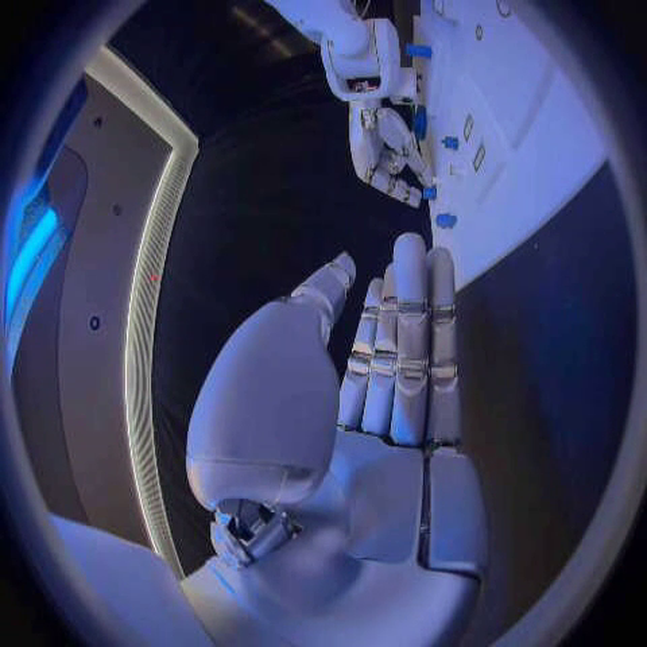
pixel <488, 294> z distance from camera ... 5.3 inches.
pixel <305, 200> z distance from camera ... 27.0 inches.
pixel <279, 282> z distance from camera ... 27.0 inches.
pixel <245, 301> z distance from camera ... 28.2 inches.
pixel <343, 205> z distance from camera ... 24.9 inches.
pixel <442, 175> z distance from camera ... 8.1 inches.
